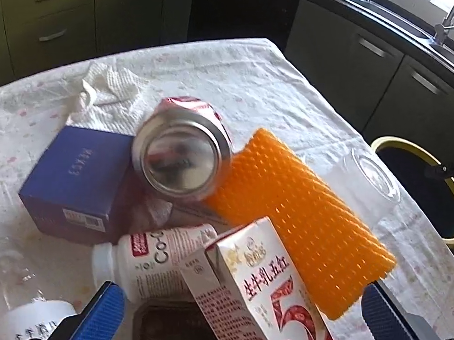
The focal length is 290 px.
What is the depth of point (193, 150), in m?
0.175
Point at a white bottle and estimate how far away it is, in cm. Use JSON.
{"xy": [151, 255], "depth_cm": 17.6}
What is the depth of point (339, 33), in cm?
75.2
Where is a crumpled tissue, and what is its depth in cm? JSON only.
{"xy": [109, 93], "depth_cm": 31.9}
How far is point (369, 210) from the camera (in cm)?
19.1
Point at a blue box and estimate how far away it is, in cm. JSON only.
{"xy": [78, 182], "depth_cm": 18.5}
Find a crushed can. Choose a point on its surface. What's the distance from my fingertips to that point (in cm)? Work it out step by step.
Where the fingertips would meet: pixel (237, 282), depth ≈ 13.1 cm
Crushed can: pixel (182, 151), depth ≈ 17.4 cm
Ahead = object depth - fingertip depth = 17.4 - 13.1 = 4.3 cm
Right of the fingertips ≈ -3.4 cm
Down from the fingertips ≈ -6.8 cm
Straight-line distance = √(ahead² + right² + down²) = √(4.3² + (-3.4)² + (-6.8)²) = 8.7 cm
